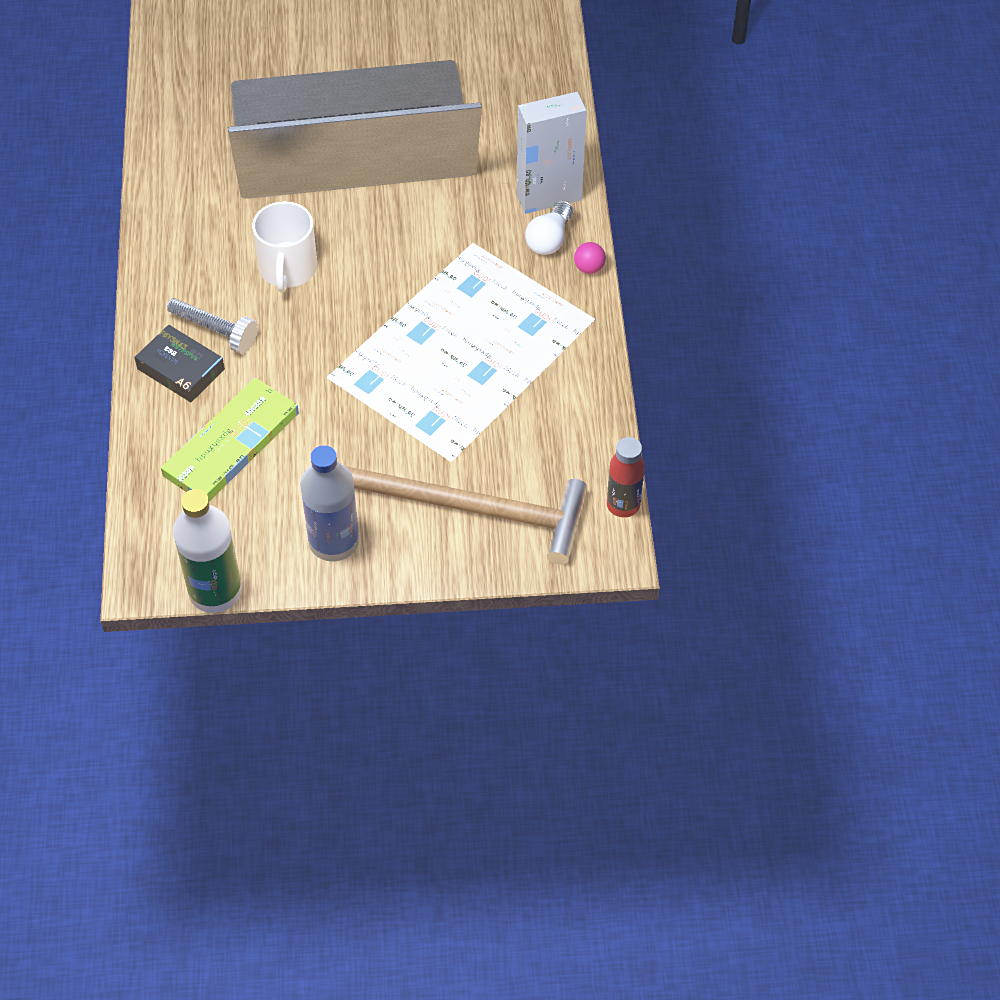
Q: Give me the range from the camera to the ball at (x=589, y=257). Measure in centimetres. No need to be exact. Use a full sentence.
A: The picture puts the ball at (x=589, y=257) at a depth of 260 cm.
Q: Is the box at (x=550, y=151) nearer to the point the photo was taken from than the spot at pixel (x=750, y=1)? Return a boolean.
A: True
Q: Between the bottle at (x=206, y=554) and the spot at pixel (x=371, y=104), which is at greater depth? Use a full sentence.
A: Between the bottle at (x=206, y=554) and the spot at pixel (x=371, y=104), the object deeper in the scene is the spot at pixel (x=371, y=104).
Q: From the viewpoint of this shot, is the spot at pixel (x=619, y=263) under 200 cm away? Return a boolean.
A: False
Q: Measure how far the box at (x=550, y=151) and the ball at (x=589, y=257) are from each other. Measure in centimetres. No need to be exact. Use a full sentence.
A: Measured point to point, the box at (x=550, y=151) and the ball at (x=589, y=257) are 15 cm apart.
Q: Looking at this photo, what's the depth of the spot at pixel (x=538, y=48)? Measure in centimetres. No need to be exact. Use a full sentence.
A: Looking through the camera, the spot at pixel (x=538, y=48) is about 287 cm away.
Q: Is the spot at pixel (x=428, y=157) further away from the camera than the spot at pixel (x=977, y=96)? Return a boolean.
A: False
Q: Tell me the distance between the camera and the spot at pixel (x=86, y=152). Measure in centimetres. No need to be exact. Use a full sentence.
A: Seen from the camera, the spot at pixel (x=86, y=152) lies at a depth of 386 cm.
